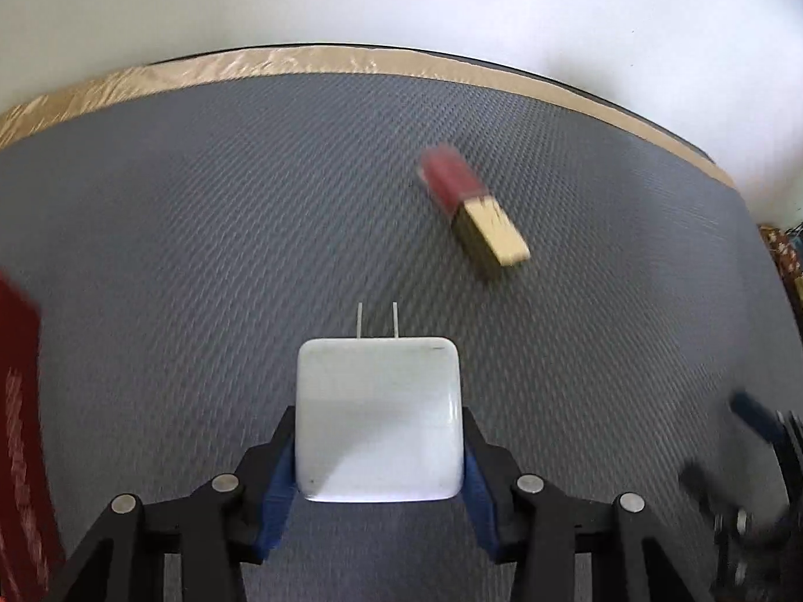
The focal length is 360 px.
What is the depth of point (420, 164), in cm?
19.2
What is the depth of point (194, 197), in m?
0.167
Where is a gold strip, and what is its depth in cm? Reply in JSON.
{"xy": [267, 63], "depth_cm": 23.2}
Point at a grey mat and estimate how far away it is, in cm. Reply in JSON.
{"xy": [180, 220], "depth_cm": 16.0}
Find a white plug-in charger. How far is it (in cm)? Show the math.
Position in the image: (377, 383)
Edges: (296, 405), (460, 400)
Size in the image = sqrt((460 - 296)^2 + (405 - 400)^2) = 164 px
Physical size ≈ 4.6 cm
Depth = focal length * physical size / size in the image = 360 * 4.6 / 164 = 10.1 cm
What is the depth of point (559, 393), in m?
0.146
